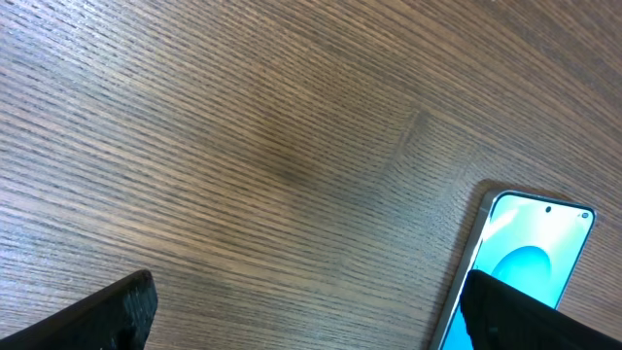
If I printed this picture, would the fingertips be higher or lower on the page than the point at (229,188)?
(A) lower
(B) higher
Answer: (A) lower
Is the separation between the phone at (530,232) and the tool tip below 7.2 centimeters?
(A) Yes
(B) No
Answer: (B) No
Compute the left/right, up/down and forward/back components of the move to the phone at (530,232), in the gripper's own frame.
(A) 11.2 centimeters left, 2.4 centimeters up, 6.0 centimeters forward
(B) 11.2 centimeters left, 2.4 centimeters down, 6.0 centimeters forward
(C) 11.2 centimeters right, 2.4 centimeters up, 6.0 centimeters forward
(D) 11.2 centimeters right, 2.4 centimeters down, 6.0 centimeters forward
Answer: (D) 11.2 centimeters right, 2.4 centimeters down, 6.0 centimeters forward
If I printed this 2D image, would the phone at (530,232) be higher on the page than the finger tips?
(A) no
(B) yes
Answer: (B) yes
